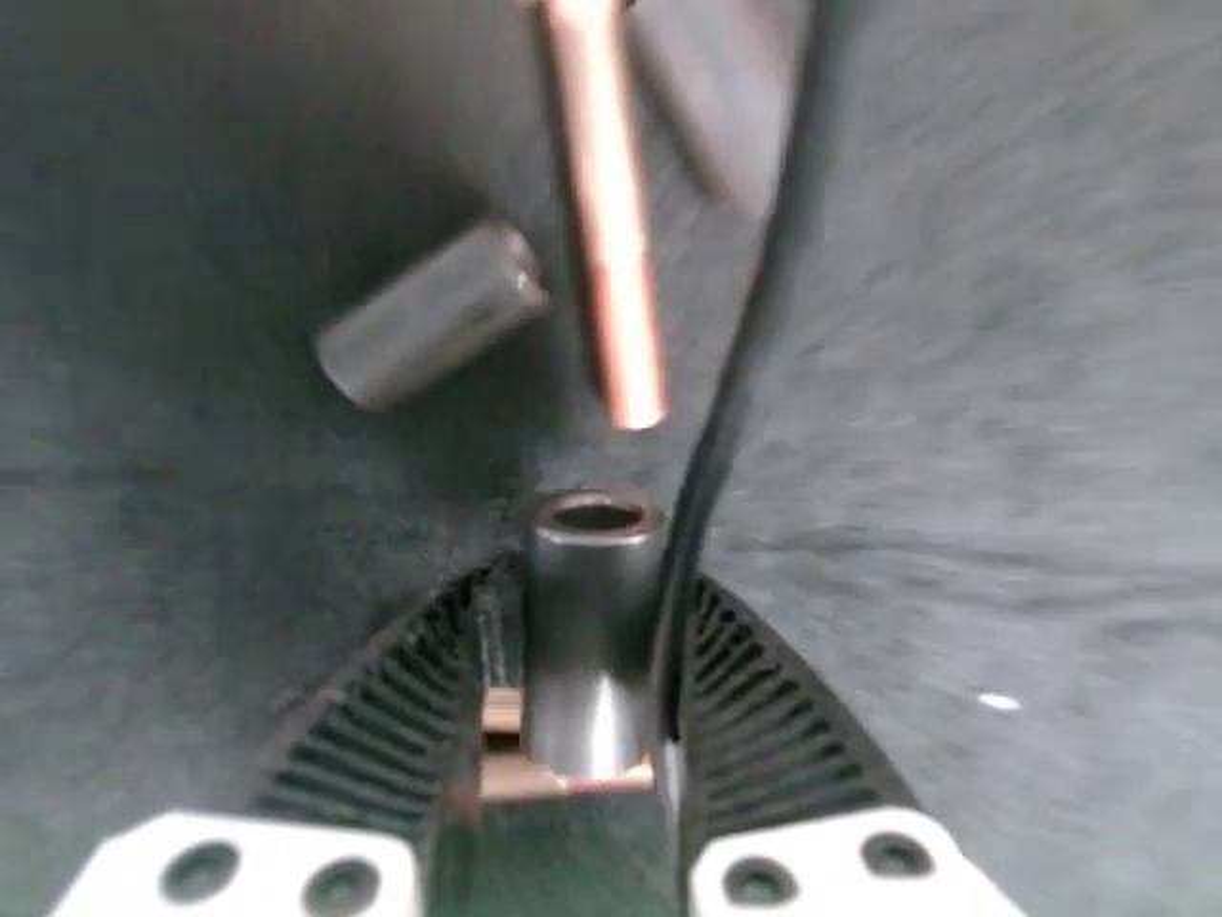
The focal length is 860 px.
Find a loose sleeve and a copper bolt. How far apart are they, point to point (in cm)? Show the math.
Loose sleeve: pixel (430, 316), depth ≈ 15.6 cm
Copper bolt: pixel (602, 230), depth ≈ 15.5 cm
Difference across the image ≈ 3.4 cm
Depth difference = 15.6 - 15.5 = 0.1 cm
Distance = √(difference across the image² + depth difference²) = √(3.4² + 0.1²) = 3.4 cm
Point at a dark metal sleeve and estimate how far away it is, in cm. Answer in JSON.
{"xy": [589, 652], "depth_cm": 11.4}
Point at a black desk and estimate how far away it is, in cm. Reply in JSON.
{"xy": [993, 480], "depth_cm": 16.2}
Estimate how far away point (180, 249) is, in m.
0.169
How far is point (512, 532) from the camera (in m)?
0.177
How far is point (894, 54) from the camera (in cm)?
14.4
